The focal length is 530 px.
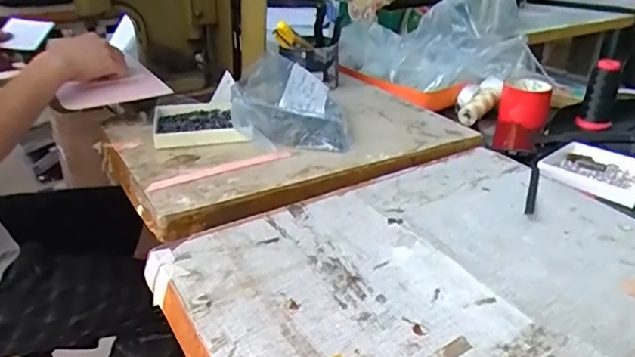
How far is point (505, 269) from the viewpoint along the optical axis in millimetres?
531

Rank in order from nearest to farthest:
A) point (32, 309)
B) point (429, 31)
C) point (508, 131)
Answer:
1. point (32, 309)
2. point (508, 131)
3. point (429, 31)

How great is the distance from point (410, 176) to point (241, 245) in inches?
10.26

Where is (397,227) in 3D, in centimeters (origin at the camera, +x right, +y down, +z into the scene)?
(8.9, 5.4, 59.4)

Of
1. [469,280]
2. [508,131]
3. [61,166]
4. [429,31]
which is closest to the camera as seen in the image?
[469,280]

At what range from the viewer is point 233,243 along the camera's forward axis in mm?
558

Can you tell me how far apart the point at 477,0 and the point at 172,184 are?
127.1cm

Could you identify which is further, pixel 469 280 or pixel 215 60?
pixel 215 60

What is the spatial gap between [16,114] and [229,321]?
43.2 centimetres

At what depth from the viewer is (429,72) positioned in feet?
3.619

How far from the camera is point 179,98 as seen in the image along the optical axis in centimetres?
90.5

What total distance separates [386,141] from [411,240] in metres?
0.231

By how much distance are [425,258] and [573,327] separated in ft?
0.489

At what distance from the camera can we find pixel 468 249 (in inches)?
22.12

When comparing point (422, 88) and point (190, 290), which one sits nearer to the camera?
point (190, 290)

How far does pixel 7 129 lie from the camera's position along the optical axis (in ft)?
2.330

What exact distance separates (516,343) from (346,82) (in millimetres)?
660

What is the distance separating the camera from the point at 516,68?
41.73 inches

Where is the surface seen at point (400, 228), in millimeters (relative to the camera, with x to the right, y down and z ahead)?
(92, 56, 592)

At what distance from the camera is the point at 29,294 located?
795 millimetres

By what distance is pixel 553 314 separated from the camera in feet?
1.556

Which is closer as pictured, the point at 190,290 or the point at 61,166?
the point at 190,290

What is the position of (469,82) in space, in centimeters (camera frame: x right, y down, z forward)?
(30.0, -18.9, 105.2)
